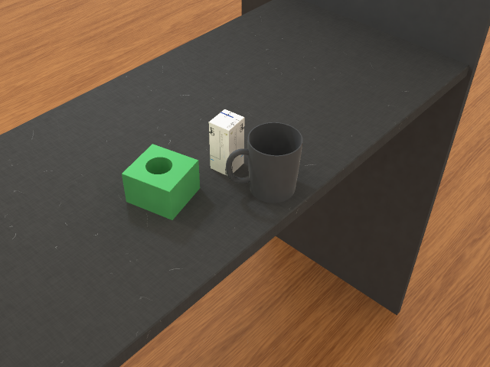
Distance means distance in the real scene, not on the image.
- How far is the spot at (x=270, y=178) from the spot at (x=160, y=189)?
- 17.6cm
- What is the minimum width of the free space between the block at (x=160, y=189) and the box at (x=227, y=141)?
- 5.2cm
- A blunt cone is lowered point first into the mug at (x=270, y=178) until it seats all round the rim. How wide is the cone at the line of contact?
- 8.5cm
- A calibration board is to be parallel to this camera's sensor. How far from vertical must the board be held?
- 42 degrees
